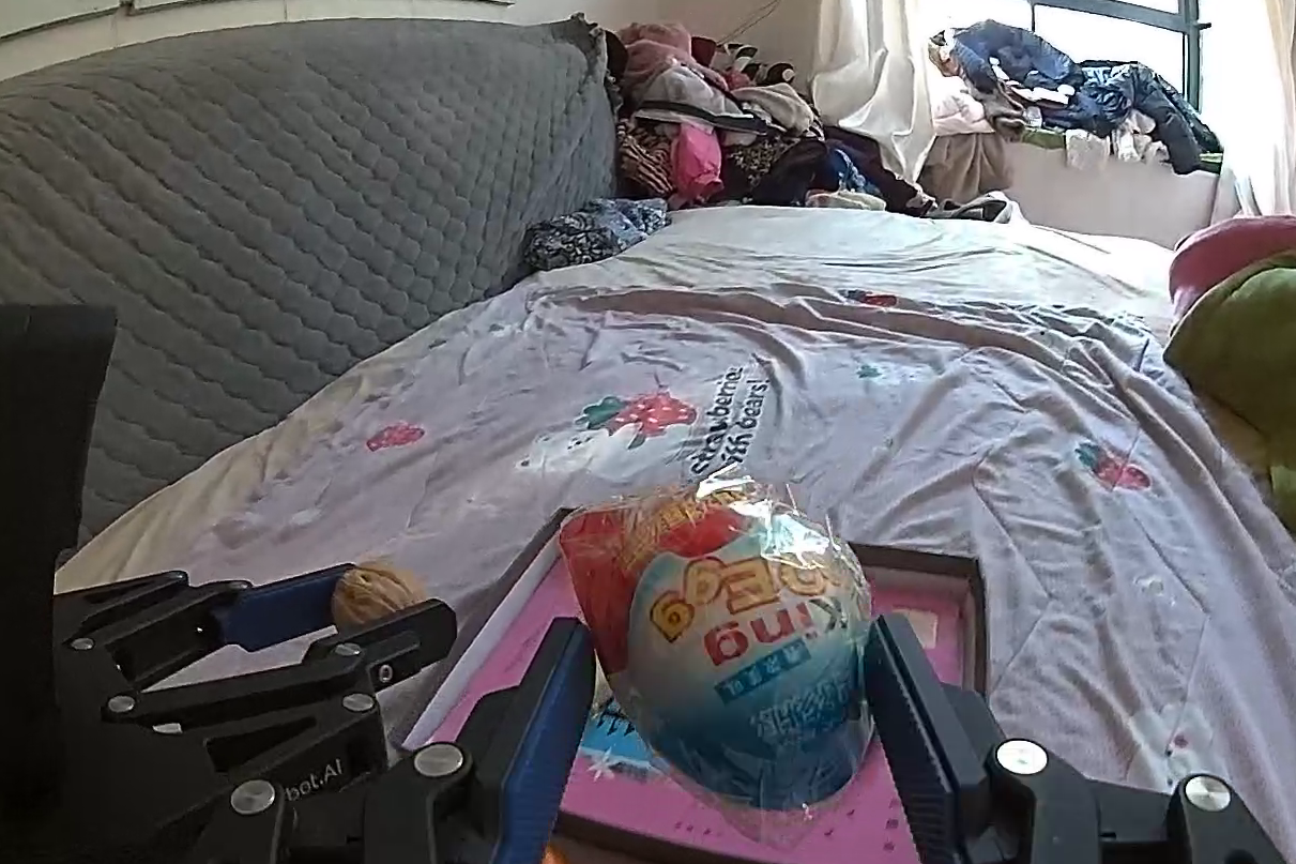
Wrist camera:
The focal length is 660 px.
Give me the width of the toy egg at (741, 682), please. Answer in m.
0.040 metres
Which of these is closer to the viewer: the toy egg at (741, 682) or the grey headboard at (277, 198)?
The toy egg
